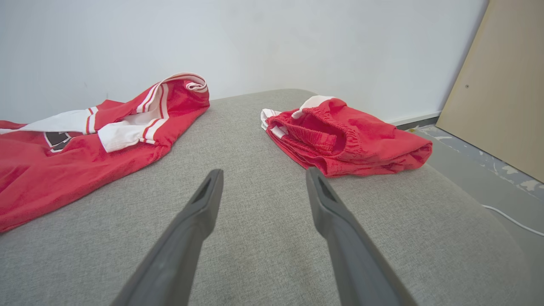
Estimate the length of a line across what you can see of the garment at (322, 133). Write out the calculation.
Actual span ≈ 19.6 cm
Edges: (269, 109), (402, 170)
Span in the image = √((402 − 269)² + (170 − 109)²) = 146 px
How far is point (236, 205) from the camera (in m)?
0.207
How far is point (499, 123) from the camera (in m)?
0.739
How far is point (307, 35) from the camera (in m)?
0.593
